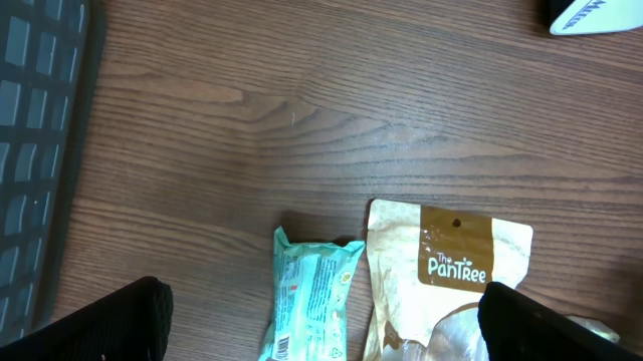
In an image editor, if I drag the gripper horizontally until it overlaps the PanTree pouch near <440, 251>, which direction, left or right, do I drag? right
To bring the PanTree pouch near <440, 251> into the middle of the view after focusing on the teal packet near <313, 266>, should I tell the operator to pan left or right? right
